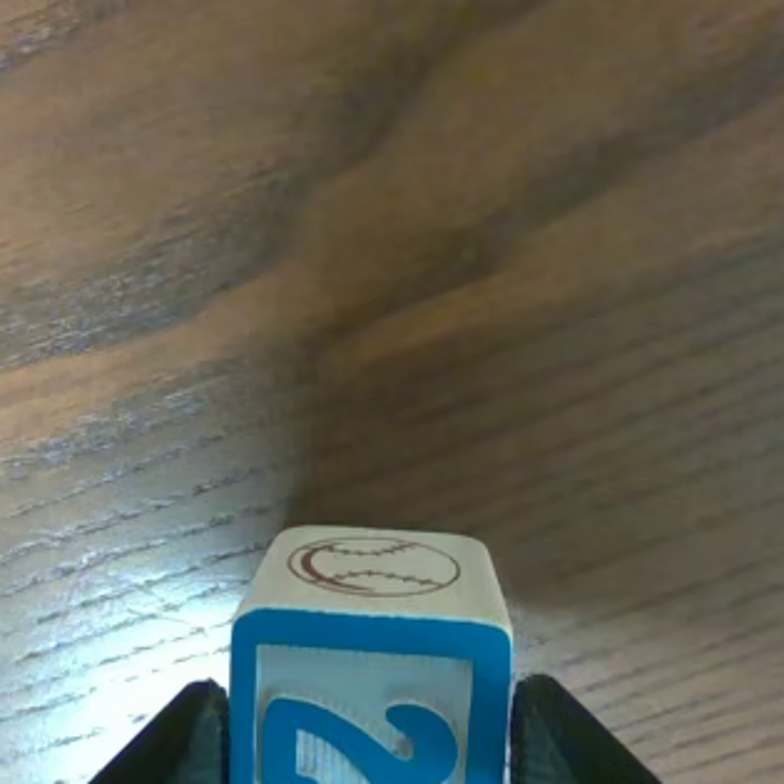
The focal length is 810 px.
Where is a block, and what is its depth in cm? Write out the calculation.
Location: (372, 635)
Edge pixels: (233, 687), (506, 707)
Span in pixels = sqrt((506 - 233)**2 + (707 - 687)**2) = 274 px
Actual span ~ 2.8 cm
Depth = focal length * actual span / span in pixels = 810 * 2.8 / 274 = 8.3 cm
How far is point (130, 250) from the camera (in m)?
0.107
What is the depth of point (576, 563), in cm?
11.1
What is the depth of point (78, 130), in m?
0.104
